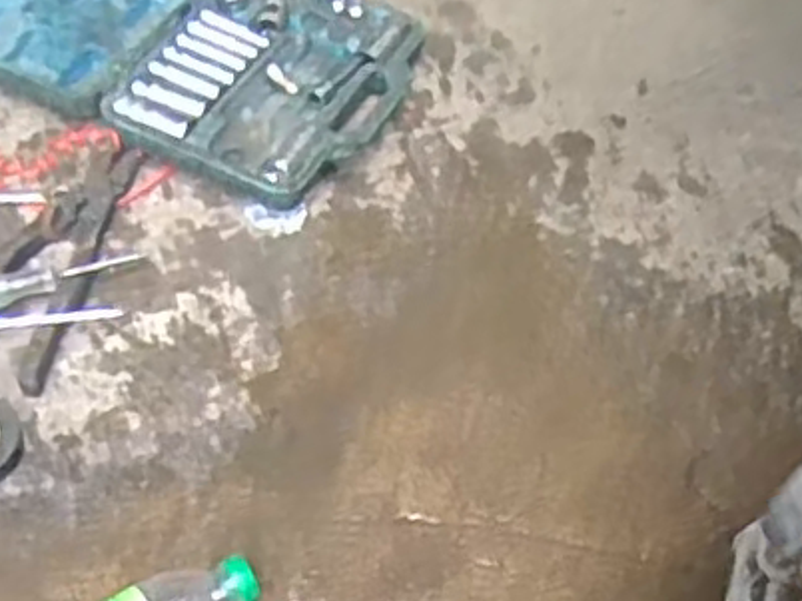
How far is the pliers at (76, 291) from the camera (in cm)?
83.5
